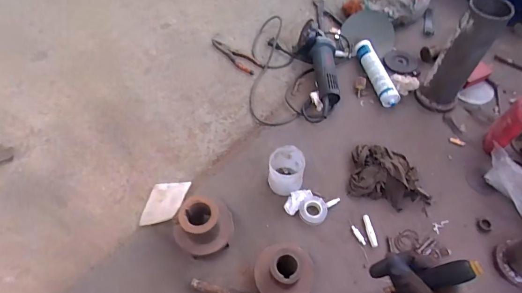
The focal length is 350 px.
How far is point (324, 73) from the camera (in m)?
0.946
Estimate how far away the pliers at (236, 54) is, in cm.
107.6
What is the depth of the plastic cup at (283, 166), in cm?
78.3
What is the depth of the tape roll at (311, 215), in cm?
77.6
